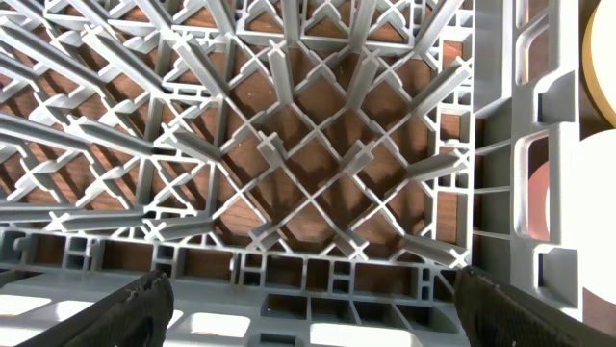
**Question:** From where this photo was taken, how far away is pixel (437, 307), in centimetres? Number only.
**Answer:** 23.0

**Question:** Estimate the real-world distance between pixel (162, 226) and pixel (470, 308). [centimetres] Number only.
**Answer:** 15.3

**Question:** Along the viewing direction, how far away is pixel (392, 322), in centimetres? Number only.
**Answer:** 22.6

**Question:** the depth at pixel (470, 308), in centimetres? Number only.
**Answer:** 8.2

